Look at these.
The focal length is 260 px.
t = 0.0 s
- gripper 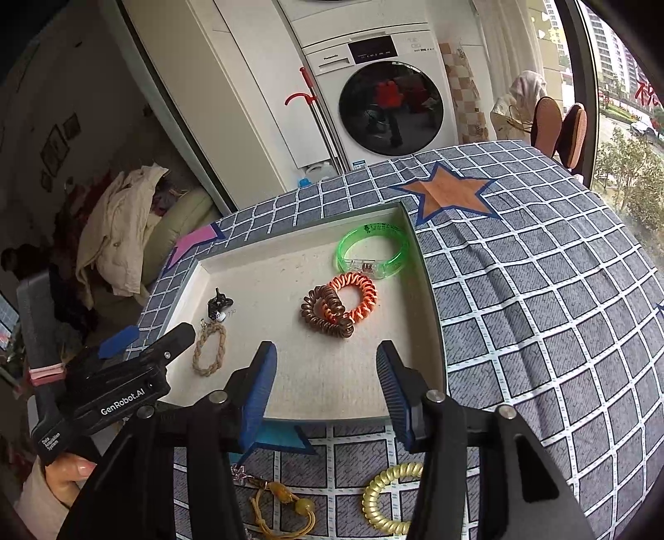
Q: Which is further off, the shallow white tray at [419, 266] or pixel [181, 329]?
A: shallow white tray at [419, 266]
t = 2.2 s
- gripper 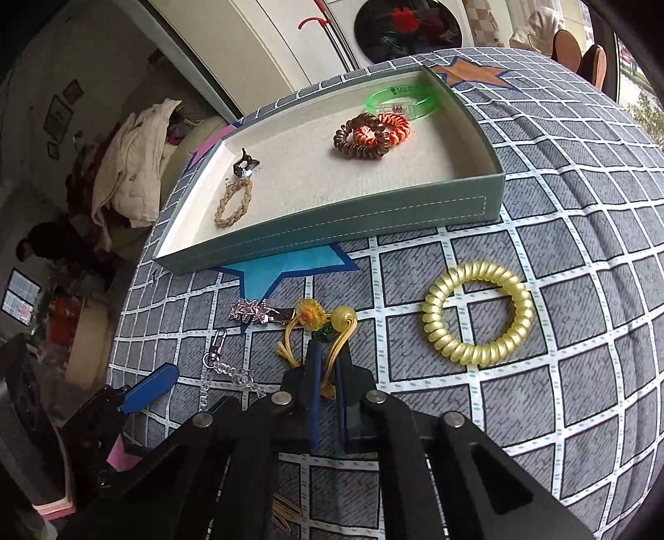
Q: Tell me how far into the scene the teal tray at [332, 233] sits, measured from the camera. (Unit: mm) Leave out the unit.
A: 155
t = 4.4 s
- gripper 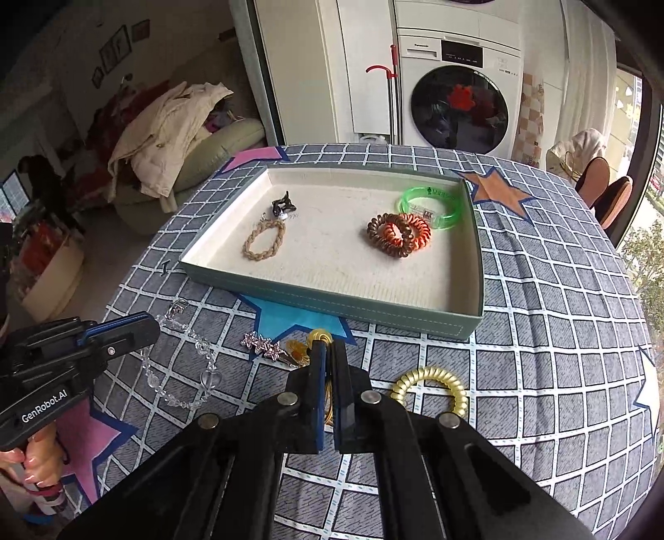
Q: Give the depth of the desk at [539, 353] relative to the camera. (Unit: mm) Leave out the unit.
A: 158
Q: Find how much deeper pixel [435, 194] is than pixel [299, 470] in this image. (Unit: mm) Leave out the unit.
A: 160
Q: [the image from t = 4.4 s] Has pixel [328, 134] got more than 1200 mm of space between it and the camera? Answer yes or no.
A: no
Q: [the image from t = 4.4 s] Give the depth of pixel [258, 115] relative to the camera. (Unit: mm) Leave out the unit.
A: 1039
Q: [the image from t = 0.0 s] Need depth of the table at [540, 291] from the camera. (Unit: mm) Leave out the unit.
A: 164
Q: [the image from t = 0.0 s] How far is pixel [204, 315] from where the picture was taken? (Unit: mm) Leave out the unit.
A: 300
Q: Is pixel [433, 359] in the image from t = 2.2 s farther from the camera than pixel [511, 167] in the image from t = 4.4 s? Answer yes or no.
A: no
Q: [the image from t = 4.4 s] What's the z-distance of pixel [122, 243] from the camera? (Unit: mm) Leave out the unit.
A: 1325
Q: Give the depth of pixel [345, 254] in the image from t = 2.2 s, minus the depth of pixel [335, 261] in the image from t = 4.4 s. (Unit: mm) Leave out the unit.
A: -94
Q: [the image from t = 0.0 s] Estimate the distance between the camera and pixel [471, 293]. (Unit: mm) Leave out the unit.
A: 196
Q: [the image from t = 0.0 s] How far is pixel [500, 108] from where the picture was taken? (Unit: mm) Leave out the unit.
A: 596
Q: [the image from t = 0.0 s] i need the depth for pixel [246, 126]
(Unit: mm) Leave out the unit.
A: 820
